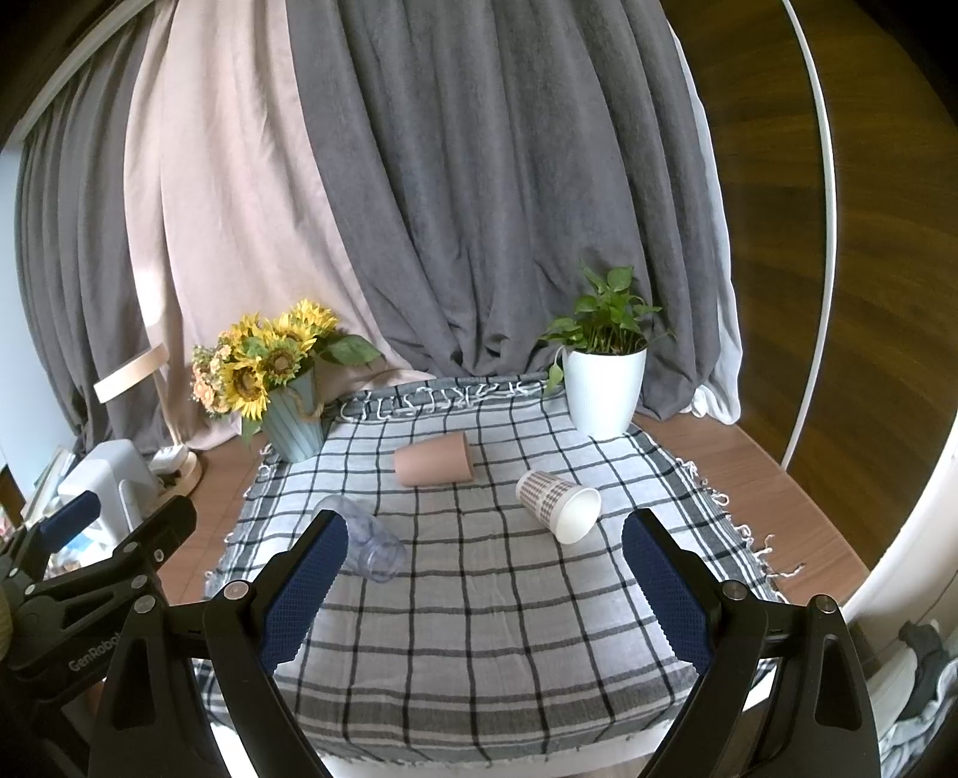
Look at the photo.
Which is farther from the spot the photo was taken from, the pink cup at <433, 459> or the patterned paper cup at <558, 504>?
pink cup
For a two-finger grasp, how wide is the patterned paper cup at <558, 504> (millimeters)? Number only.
61
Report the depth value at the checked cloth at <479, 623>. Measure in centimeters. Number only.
33.8
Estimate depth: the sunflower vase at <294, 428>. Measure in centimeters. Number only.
59.1
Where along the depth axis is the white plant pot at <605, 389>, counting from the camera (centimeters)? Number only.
55.2
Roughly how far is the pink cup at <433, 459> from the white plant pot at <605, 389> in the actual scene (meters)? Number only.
0.283
